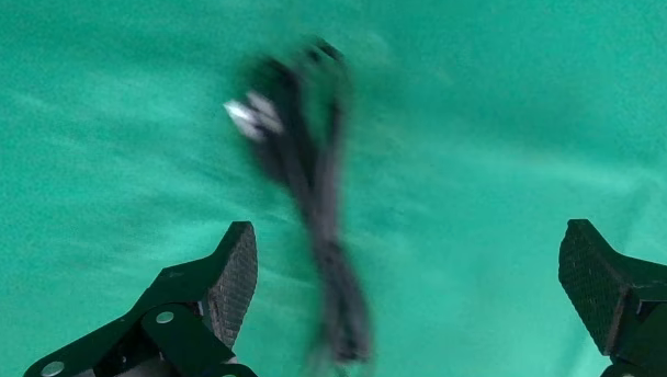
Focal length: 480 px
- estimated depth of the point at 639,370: 7.8 cm
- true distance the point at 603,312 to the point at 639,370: 3.8 cm
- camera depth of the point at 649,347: 8.3 cm
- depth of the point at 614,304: 10.8 cm
